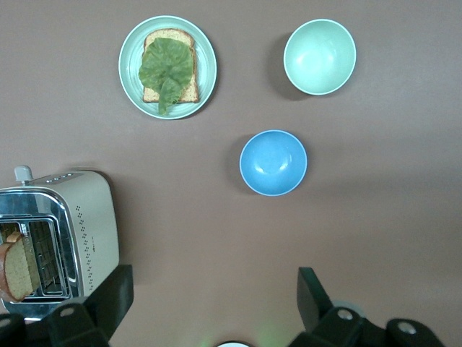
- Guess how far the green bowl @ [320, 52] is from the lens. No need to be exact.
- ~56cm.
- Edge to edge, how wide is the blue bowl @ [273, 163]? No need to be exact.
- ~14cm.
- What's the depth of the blue bowl @ [273, 163] in this frame? No need to be exact.
- ~60cm.
